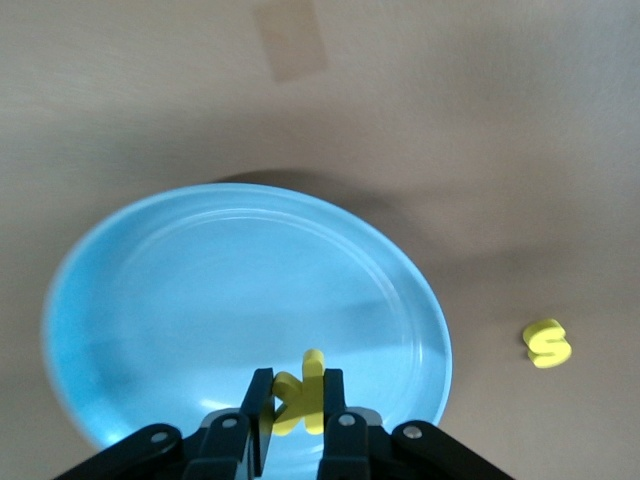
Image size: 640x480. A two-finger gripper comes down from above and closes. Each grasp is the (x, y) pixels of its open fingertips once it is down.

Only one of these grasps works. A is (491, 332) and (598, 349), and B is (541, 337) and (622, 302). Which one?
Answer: A

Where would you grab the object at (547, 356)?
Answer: [[506, 356], [584, 327]]

